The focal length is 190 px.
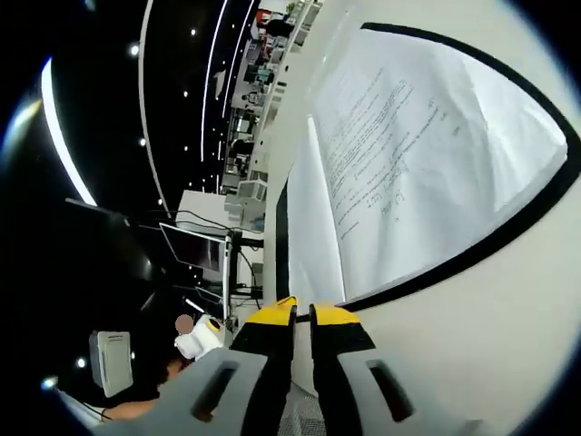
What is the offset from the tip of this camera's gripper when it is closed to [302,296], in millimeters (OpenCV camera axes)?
(3, 44, 134)

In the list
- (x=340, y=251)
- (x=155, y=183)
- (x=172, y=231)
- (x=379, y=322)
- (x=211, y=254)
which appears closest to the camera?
(x=379, y=322)

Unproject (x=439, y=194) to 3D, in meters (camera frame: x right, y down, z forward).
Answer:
(0.074, -0.014, 0.080)

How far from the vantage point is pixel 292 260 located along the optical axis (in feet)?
1.087

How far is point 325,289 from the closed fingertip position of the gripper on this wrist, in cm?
7.5

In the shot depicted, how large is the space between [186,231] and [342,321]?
59.5 centimetres

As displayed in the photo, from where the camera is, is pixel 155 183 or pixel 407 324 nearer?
pixel 407 324

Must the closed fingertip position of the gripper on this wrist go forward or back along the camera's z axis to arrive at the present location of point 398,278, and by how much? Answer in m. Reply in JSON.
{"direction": "back", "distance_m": 0.019}

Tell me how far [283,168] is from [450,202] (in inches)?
19.90

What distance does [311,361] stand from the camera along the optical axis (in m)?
0.206

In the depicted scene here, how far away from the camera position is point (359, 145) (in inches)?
6.35

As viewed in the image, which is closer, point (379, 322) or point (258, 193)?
point (379, 322)

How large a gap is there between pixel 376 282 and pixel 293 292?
0.203m

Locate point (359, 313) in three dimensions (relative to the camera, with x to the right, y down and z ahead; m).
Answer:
(0.053, 0.079, 0.146)

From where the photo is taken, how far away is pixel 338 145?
202 mm

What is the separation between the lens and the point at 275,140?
2.674ft

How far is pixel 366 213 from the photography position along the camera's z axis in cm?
14.4

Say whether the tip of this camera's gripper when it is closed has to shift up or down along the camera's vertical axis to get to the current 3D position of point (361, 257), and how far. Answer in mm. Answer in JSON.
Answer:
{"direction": "up", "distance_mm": 34}

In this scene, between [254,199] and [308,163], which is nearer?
[308,163]

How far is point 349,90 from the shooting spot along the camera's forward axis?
0.599 ft

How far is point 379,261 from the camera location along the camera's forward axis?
123 mm

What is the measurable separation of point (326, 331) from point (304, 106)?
0.475m

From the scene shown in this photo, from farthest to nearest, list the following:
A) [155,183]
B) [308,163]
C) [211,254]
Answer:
[155,183] > [211,254] > [308,163]

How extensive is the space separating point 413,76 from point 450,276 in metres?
0.137

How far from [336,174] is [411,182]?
107mm

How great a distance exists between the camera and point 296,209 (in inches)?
13.94

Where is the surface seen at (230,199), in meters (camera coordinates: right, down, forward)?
(-1.385, -0.465, 3.719)
